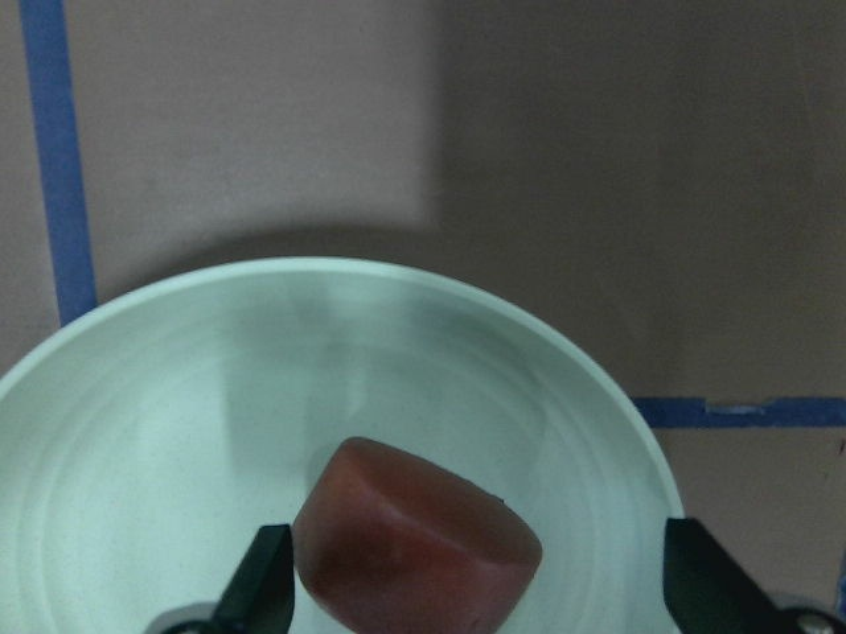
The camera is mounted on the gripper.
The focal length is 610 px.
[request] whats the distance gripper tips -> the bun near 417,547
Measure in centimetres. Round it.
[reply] around 3 cm
